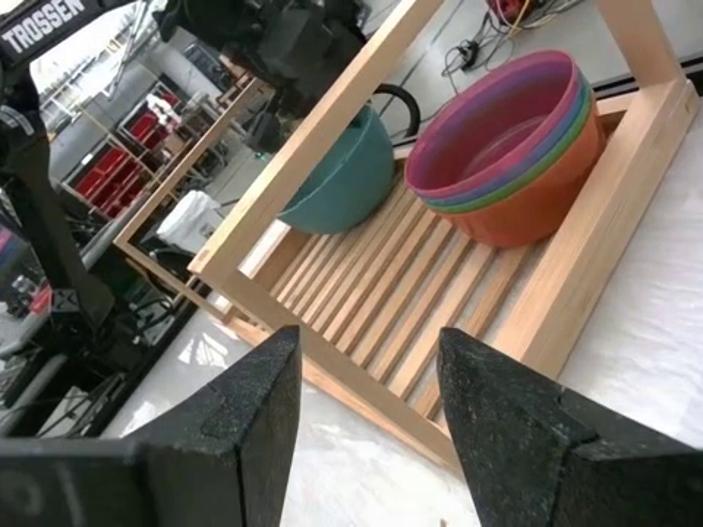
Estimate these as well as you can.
What's the camera depth reading for the surface at 671,388?
[a] 19.4 centimeters
[b] 9.1 centimeters
[c] 2.0 centimeters
[d] 4.3 centimeters
Answer: [a]
Which sits further from the lens, the teal bowl at 344,176 or the surface at 428,273?
[a] the teal bowl at 344,176
[b] the surface at 428,273
Answer: [a]
In terms of distance from the camera, does the surface at 8,41 exceed the surface at 570,240?
[a] No
[b] Yes
Answer: [b]
how much further is the surface at 28,92 than the surface at 665,395 from the cam
[a] 16.2 centimeters
[b] 31.7 centimeters
Answer: [b]
